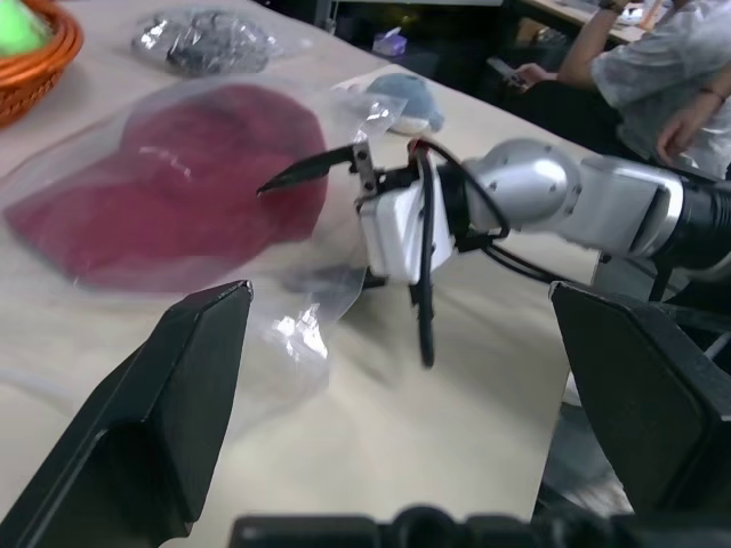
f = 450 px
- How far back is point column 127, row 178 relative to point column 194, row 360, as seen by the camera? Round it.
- About 0.23 metres further away.
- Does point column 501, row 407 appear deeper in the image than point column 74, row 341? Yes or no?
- yes
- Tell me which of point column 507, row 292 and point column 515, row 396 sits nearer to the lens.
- Point column 515, row 396 is in front.
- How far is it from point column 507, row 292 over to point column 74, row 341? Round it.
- 0.30 metres or so.
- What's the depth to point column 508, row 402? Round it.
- Point column 508, row 402 sits about 0.29 metres away.
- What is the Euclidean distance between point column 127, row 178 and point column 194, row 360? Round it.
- Somewhere around 0.28 metres.
